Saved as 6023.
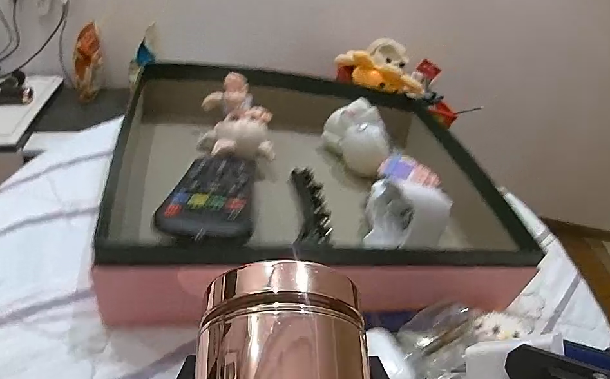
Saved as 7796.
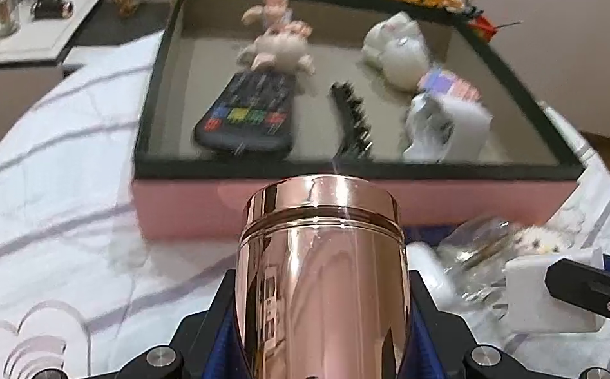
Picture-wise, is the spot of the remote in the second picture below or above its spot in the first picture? Above.
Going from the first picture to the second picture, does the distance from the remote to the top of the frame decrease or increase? Decrease.
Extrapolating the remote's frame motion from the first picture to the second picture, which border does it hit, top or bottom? Top.
